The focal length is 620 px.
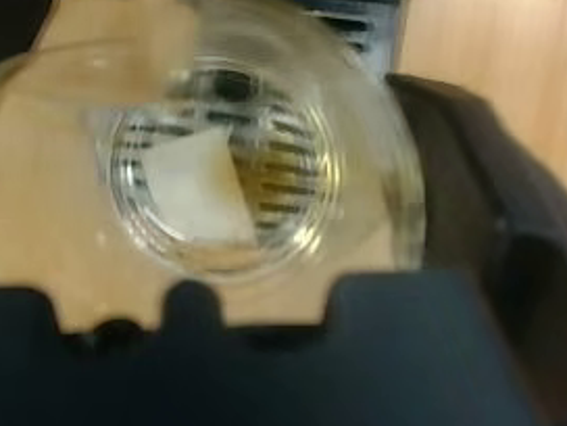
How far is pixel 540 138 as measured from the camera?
0.657 ft

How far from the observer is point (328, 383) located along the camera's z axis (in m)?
0.051

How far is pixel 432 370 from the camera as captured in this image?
2.11 inches

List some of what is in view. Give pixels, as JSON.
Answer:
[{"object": "glass", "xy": [192, 168]}]

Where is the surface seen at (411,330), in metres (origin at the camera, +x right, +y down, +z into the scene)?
(0.010, 0.010, 0.056)

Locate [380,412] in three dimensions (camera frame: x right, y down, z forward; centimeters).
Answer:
(0.7, 1.5, 5.0)

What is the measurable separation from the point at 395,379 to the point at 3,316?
33mm

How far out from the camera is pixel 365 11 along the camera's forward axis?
17.0 cm

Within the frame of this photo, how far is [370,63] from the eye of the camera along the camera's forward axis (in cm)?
17.3

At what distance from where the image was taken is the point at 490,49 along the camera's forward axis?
7.72 inches

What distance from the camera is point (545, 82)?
0.197 m

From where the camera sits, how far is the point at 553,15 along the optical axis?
19.4 cm
